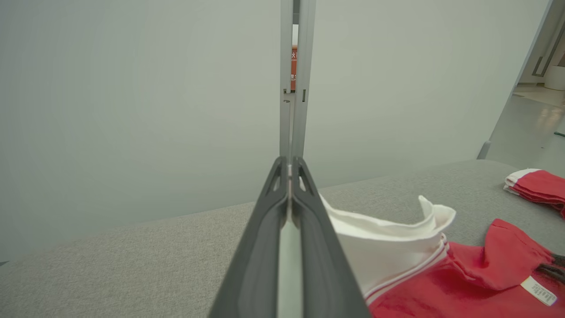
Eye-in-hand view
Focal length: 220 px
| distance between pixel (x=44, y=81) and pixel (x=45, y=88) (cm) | 1.6 |
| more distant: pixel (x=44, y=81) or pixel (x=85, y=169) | pixel (x=85, y=169) |
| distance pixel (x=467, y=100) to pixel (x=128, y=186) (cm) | 123.0 |
